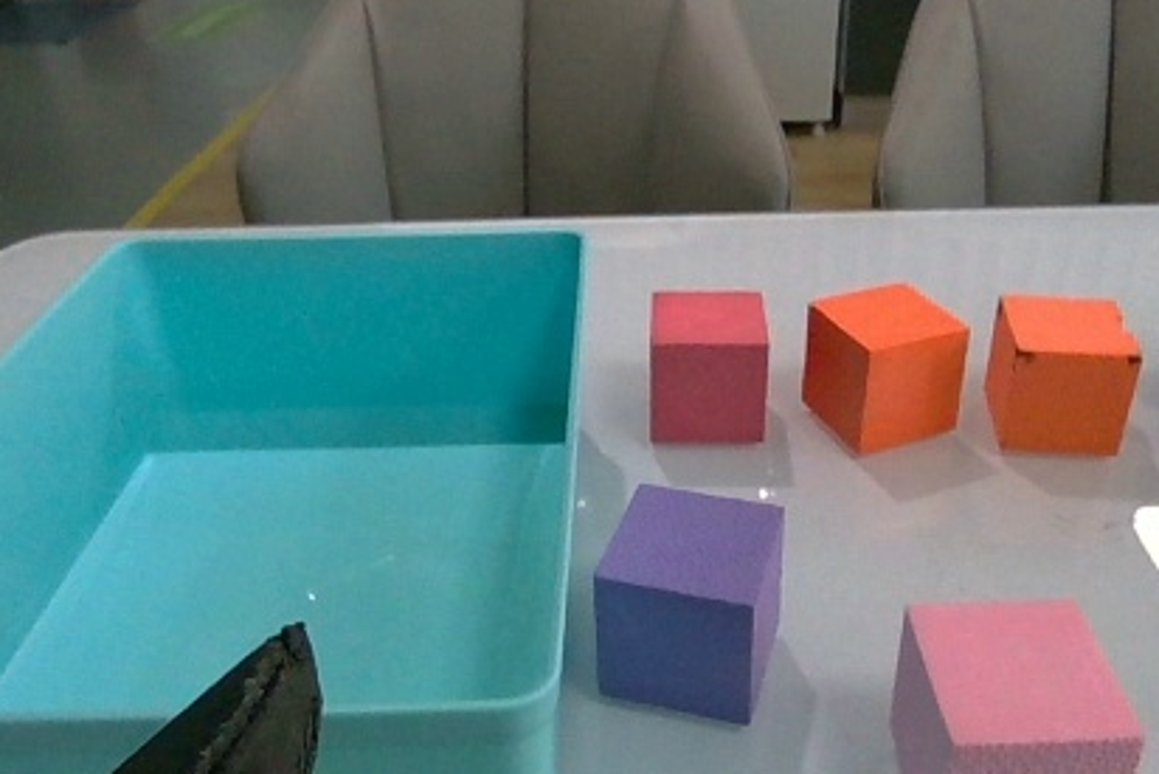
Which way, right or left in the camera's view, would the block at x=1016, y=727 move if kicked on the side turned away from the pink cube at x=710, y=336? left
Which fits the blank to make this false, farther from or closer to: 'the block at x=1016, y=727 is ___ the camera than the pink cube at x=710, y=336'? farther from
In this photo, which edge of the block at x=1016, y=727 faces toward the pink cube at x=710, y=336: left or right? left
